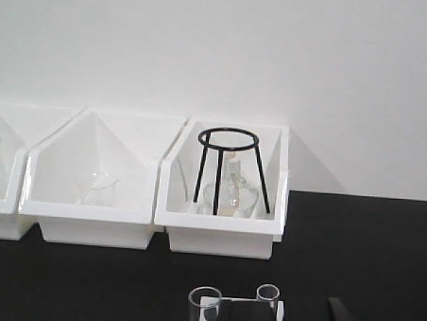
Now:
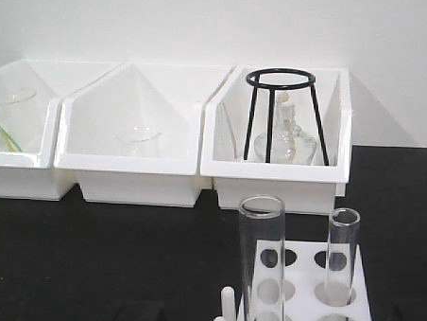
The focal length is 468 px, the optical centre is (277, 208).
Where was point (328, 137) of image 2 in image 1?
[269, 186]
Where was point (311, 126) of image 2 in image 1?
[255, 177]
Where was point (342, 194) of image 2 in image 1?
[279, 240]
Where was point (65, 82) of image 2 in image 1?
[26, 124]
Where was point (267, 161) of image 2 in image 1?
[215, 211]
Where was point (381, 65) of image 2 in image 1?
[317, 125]
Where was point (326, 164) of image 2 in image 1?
[266, 212]
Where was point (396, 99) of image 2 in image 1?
[329, 154]
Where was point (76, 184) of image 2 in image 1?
[36, 224]
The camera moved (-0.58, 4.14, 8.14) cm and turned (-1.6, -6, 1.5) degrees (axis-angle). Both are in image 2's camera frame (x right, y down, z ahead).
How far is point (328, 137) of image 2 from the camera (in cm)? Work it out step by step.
Same point in image 1: (269, 186)
Lens distortion: small
Without the rotation = (269, 186) rotated by (1.6, 6, -1.5) degrees = (317, 172)
Disparity in y = 172 - 137 = 35 px
Pixels from centre = 172 - 208 = -36 px
Depth = (focal length * move down - pixels from centre * move ahead) / disparity = (468 * 4.14 - (-36) * 8.14) / 35 = (1937.52 - (-293.04)) / 35 = 2230.56 / 35 = 63.7 cm
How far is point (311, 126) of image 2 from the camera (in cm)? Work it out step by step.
Same point in image 1: (255, 177)
Lens distortion: small
Without the rotation = (255, 177) rotated by (1.6, 6, -1.5) degrees = (303, 164)
Disparity in y = 164 - 126 = 38 px
Pixels from centre = 164 - 208 = -44 px
Depth = (focal length * move down - pixels from centre * move ahead) / disparity = (468 * 4.14 - (-44) * 8.14) / 38 = (1937.52 - (-358.16)) / 38 = 2295.68 / 38 = 60.4 cm
